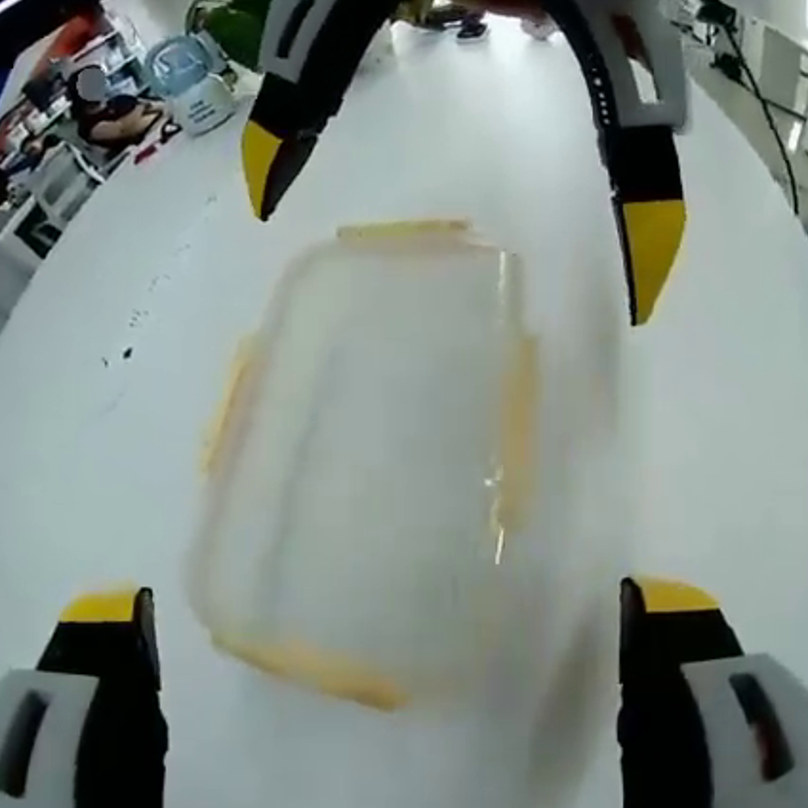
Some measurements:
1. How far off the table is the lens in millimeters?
188 millimeters.
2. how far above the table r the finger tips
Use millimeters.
60 millimeters.
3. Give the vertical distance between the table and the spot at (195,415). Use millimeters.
0 millimeters.
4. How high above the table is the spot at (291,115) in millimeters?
139 millimeters.
